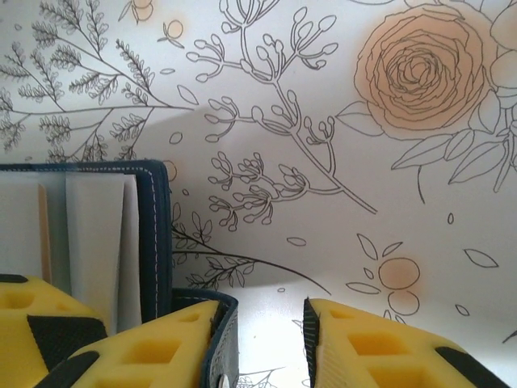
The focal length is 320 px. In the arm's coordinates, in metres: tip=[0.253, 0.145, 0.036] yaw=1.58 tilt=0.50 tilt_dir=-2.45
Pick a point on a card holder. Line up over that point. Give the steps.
Card holder: pixel (153, 234)
Where the gripper would land: (286, 286)
Error right in the image ≈ -0.032 m
Error up in the image ≈ 0.024 m
Image right, in the arm's axes = (cos(yaw), sin(yaw)) = (cos(1.58), sin(1.58)) = (-0.009, 1.000)
Image up, in the arm's axes = (-sin(yaw), cos(yaw)) = (-1.000, -0.009)
Move = error right × image right + error up × image up = -0.032 × (-0.009, 1.000) + 0.024 × (-1.000, -0.009) = (-0.024, -0.032) m
Target = tip + move = (0.253, 0.145) + (-0.024, -0.032) = (0.229, 0.113) m
Distance to move = √((-0.024)² + (-0.032)²) = 0.040 m
Lined up before the move (within 0.02 m)? 0.040 ≥ 0.02, so no
